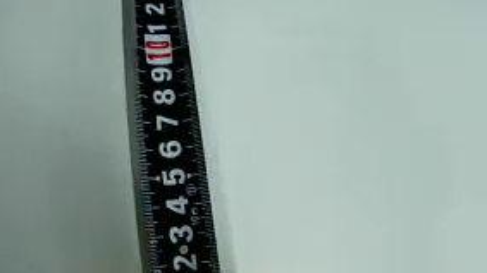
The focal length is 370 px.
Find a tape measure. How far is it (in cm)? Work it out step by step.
Pixel: (167, 167)
Endpoints: (130, 104), (195, 96)
Size in the image = sqrt((195 - 130)^2 + (104 - 96)^2) = 65 px
True size ≈ 2.3 cm
Depth = focal length * true size / size in the image = 370 * 2.3 / 65 = 13.1 cm
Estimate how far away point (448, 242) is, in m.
0.133
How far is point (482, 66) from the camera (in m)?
0.156
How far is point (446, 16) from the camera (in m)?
0.163
